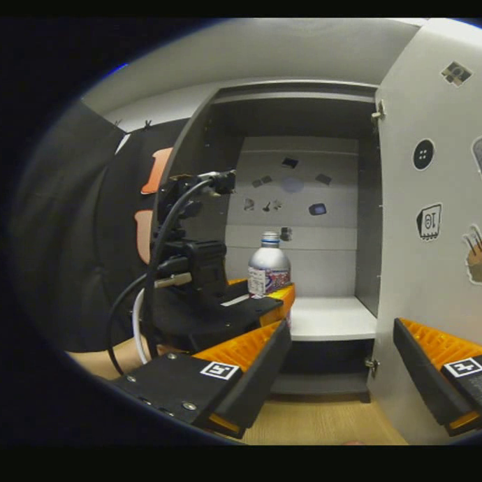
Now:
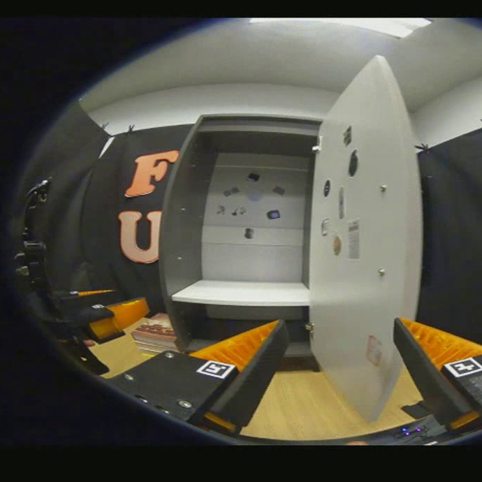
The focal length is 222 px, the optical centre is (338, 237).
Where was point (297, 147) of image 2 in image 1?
[342, 124]
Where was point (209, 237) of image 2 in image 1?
[234, 240]
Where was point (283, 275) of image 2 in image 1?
[331, 289]
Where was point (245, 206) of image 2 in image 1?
[280, 199]
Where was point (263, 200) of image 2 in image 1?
[303, 192]
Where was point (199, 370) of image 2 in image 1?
on the gripper
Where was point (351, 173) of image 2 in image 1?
out of view
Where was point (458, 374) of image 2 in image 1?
on the gripper
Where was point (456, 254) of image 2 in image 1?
out of view
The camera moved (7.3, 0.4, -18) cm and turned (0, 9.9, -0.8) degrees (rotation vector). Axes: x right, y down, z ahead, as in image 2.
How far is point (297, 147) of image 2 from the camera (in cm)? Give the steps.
Match in image 1: (342, 124)
Lens distortion: too large to triangulate
Depth ~ 70.1 cm
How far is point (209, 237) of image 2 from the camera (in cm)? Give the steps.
Match in image 1: (234, 240)
Lens distortion: too large to triangulate
Depth ~ 71.1 cm
